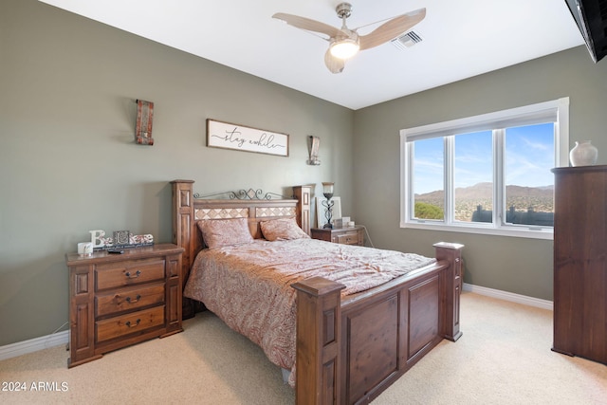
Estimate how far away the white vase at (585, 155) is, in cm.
229.9
